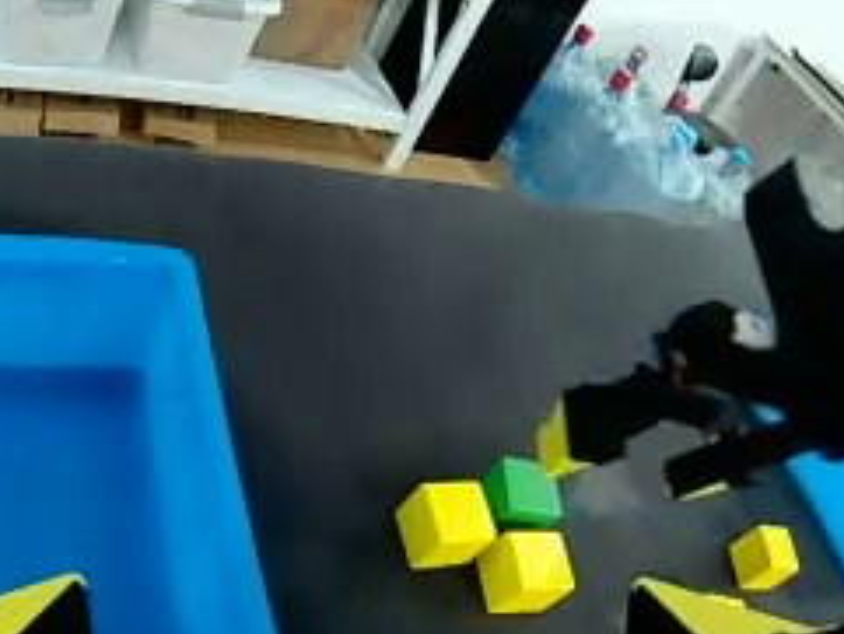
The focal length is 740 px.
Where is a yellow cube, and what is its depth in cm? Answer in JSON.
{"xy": [443, 516], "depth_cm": 31.4}
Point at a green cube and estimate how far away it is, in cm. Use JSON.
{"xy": [520, 495], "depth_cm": 34.0}
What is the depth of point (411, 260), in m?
0.472
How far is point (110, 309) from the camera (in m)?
0.297
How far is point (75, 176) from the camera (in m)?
0.399
